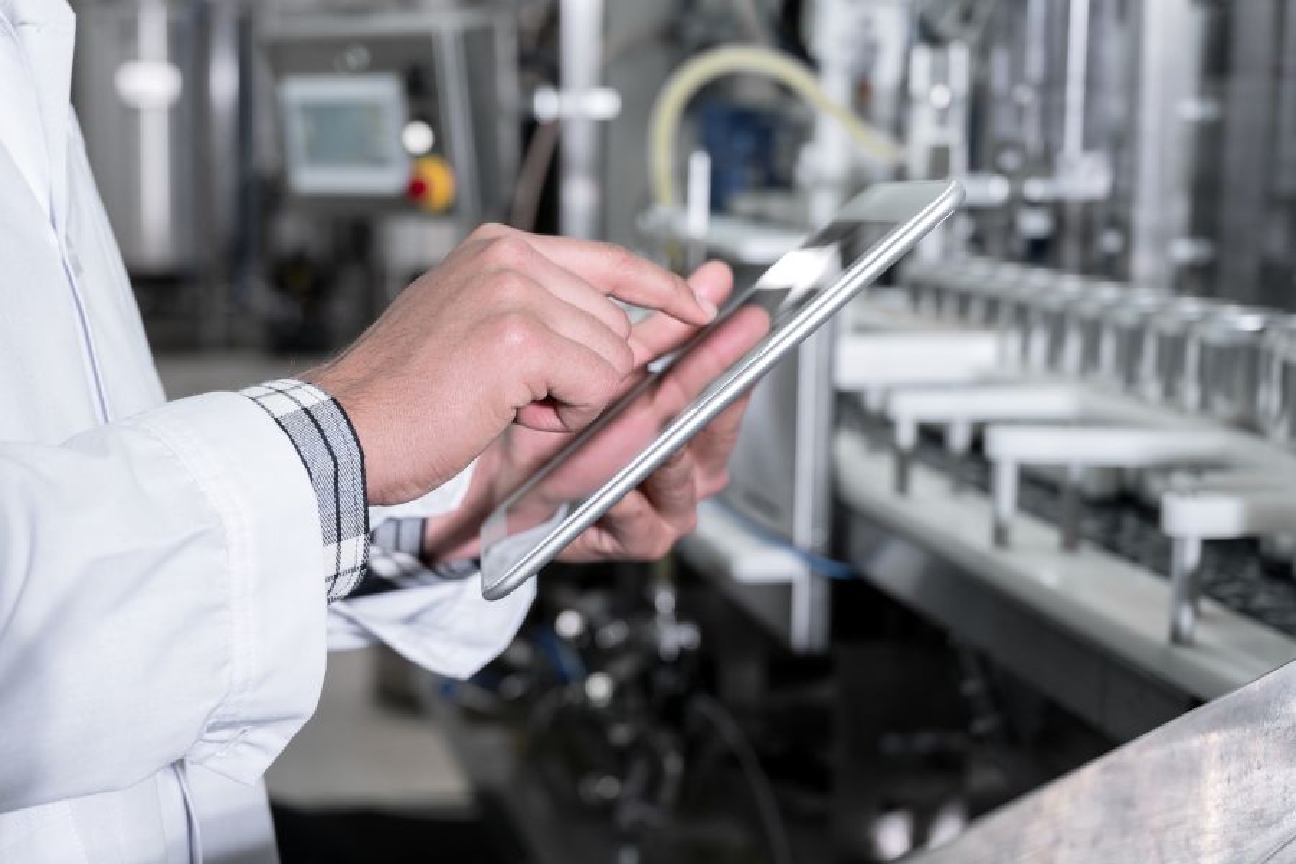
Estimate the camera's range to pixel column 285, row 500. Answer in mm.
I'd estimate 818 mm.

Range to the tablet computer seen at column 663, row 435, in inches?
I'd estimate 32 in.

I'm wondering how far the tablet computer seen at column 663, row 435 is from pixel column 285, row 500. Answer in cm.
Just about 13 cm.

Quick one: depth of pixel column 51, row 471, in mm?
Roughly 784 mm.

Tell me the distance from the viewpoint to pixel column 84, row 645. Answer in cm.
79 cm, roughly.

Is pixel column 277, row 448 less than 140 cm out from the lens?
Yes

